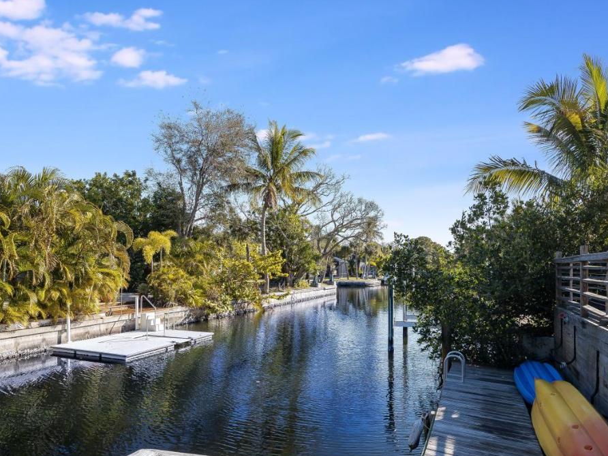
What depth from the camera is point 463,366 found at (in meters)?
8.75

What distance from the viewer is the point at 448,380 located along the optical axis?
8699 millimetres

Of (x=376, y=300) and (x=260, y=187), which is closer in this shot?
(x=260, y=187)

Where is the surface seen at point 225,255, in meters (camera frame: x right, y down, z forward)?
(-4.30, 1.52, 26.22)

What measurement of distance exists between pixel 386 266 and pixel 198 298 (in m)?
13.2

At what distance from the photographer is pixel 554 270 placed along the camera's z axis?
10592mm

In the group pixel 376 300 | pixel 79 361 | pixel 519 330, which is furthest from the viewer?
pixel 376 300

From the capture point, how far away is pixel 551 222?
1107 centimetres

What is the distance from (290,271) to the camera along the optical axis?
3991cm

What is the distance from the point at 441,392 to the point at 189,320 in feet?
52.3

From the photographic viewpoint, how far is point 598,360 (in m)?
6.89

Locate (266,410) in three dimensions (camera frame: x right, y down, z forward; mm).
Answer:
(-783, 3762, 9707)

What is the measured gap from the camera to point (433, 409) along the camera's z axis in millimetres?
9787

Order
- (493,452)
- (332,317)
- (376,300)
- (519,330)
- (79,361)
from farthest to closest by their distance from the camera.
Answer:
1. (376,300)
2. (332,317)
3. (79,361)
4. (519,330)
5. (493,452)

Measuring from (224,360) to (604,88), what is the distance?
46.1 ft

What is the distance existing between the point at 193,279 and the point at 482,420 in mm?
18143

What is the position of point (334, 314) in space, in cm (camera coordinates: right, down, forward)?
(172, 503, 2770)

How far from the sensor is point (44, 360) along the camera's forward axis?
13232 millimetres

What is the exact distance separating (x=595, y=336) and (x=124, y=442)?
7503 millimetres

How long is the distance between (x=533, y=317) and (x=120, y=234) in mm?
22724

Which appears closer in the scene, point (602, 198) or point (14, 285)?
point (602, 198)

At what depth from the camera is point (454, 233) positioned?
38.6 ft

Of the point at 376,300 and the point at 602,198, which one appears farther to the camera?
the point at 376,300
